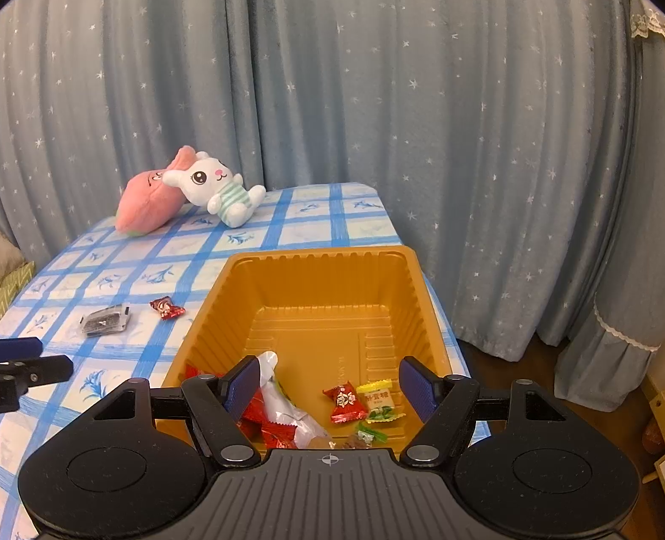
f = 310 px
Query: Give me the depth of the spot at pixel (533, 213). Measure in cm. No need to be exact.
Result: About 84 cm.
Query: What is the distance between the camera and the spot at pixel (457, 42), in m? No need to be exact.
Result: About 0.62 m.
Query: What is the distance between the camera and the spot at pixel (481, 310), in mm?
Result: About 1105 mm.
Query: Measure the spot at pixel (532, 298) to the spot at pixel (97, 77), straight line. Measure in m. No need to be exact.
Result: About 1.55 m.
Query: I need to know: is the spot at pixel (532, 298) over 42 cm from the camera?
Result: Yes.
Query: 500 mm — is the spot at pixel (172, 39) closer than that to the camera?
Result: No.
